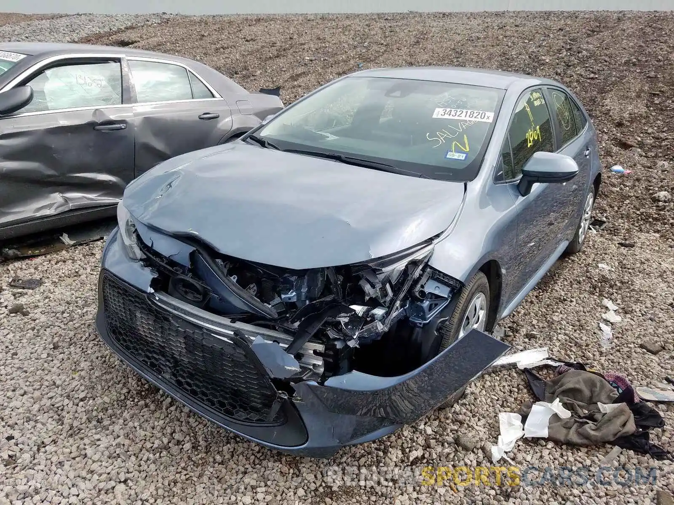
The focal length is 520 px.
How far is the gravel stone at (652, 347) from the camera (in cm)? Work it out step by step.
Edges: (641, 343), (661, 351)
Physical size ≈ 14.8 cm
Apparent size = √((661 - 641)² + (351 - 343)²) = 22 px
Distance from the camera = focal length · physical size / apparent size = 520 · 14.8 / 22 = 349.8 cm
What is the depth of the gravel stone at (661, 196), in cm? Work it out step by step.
Edges: (652, 196), (670, 196)
Physical size ≈ 22.2 cm
Apparent size = 670 - 652 = 18 px
Distance from the camera = focal length · physical size / apparent size = 520 · 22.2 / 18 = 641.3 cm
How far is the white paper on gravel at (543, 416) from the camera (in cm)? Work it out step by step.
Edges: (524, 437), (561, 403)
Physical size ≈ 27.2 cm
Apparent size = √((561 - 524)² + (437 - 403)²) = 50 px
Distance from the camera = focal length · physical size / apparent size = 520 · 27.2 / 50 = 282.9 cm
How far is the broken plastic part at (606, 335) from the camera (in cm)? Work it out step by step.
Edges: (602, 322), (604, 348)
Physical size ≈ 17.7 cm
Apparent size = √((604 - 602)² + (348 - 322)²) = 26 px
Distance from the camera = focal length · physical size / apparent size = 520 · 17.7 / 26 = 354.0 cm
